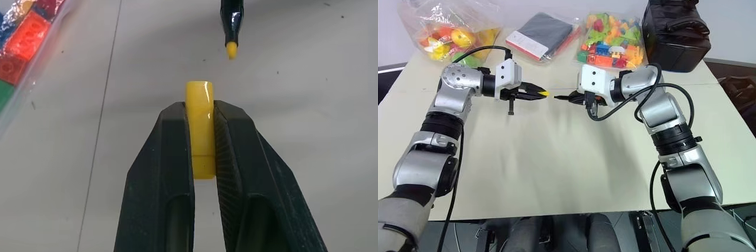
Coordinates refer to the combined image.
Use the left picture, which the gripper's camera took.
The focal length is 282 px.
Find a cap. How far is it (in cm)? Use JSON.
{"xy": [200, 123], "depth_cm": 9.2}
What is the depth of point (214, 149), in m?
0.089
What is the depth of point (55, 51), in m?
0.351
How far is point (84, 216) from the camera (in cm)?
21.9
